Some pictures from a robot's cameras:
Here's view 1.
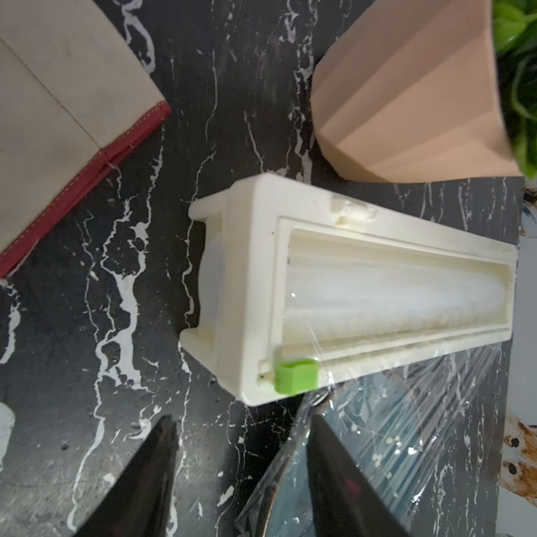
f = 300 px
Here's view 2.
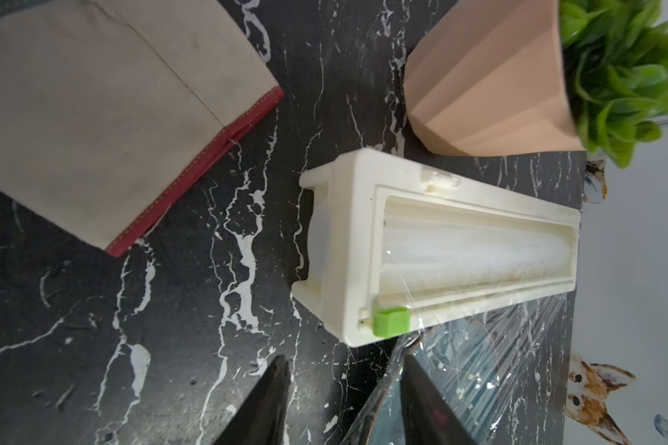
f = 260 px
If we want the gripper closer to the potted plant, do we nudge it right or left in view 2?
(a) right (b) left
(a) right
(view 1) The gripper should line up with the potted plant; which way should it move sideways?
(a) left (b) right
(b) right
